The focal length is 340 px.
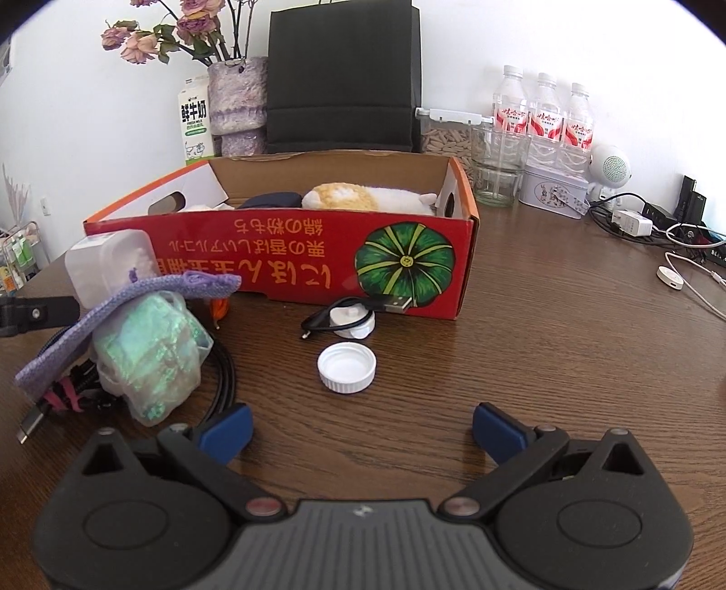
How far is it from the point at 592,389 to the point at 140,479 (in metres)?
0.219

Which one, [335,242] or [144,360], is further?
[335,242]

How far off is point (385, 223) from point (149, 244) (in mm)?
178

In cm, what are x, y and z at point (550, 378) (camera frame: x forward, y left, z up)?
(18.0, -11.1, -3.0)

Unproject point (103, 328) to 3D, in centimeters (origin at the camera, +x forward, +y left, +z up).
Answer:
(12.3, 12.2, 0.0)

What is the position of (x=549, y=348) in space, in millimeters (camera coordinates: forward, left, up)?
(199, -122, -14)

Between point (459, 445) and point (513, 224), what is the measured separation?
322 millimetres

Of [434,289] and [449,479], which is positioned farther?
[434,289]

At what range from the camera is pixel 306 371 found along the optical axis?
0.186 meters

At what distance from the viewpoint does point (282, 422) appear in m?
0.159

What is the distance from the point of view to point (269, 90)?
0.461 m

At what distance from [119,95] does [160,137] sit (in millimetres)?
247

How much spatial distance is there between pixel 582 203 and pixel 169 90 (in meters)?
0.928

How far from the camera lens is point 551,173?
0.407 meters

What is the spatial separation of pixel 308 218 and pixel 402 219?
0.055 metres

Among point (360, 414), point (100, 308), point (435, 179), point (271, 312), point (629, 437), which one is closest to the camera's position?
point (629, 437)

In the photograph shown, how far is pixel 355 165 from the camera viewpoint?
377 mm

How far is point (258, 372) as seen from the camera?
0.606 ft

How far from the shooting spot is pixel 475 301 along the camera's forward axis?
241 mm

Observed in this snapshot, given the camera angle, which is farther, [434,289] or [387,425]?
[434,289]

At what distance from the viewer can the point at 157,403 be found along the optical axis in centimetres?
13.7

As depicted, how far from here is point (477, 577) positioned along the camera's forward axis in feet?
0.124

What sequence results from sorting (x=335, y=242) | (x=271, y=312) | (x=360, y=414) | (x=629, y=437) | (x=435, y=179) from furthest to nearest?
(x=435, y=179), (x=271, y=312), (x=335, y=242), (x=360, y=414), (x=629, y=437)
